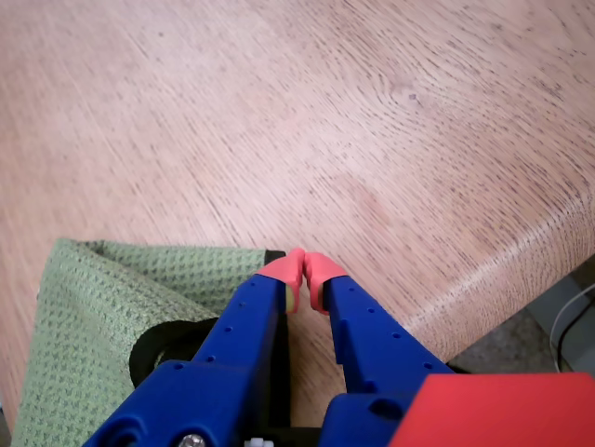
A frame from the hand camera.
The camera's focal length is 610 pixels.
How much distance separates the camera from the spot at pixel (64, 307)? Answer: around 22.8 cm
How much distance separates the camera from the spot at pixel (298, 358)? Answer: around 22.2 cm
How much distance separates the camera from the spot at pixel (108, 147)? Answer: around 29.5 cm
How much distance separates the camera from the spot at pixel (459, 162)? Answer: around 23.5 cm
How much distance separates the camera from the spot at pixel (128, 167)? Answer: around 28.5 cm
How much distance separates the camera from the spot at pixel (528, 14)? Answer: around 25.5 cm
